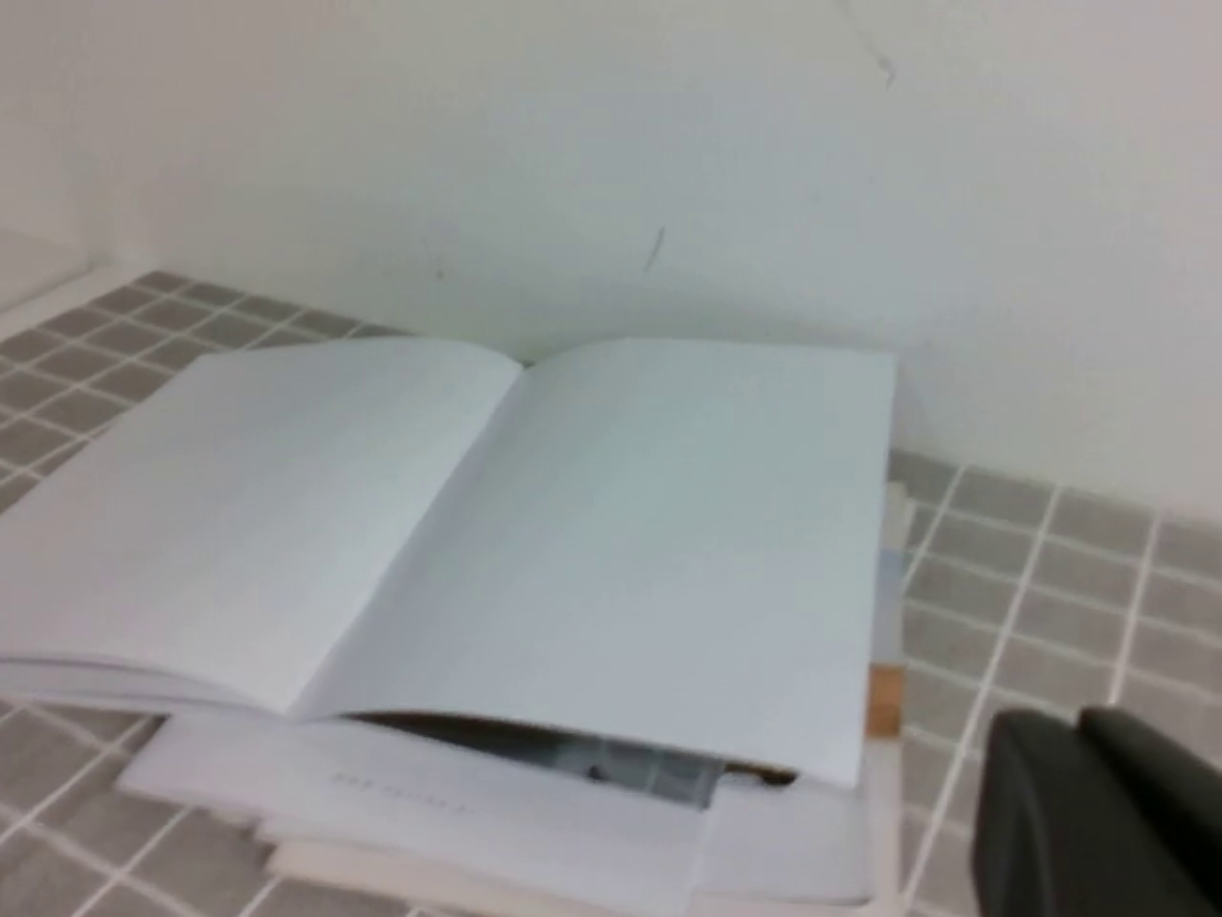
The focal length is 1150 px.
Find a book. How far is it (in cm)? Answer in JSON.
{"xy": [409, 524], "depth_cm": 52.9}
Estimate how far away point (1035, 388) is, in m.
0.60
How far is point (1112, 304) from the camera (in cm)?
56.1
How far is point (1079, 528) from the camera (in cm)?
59.0
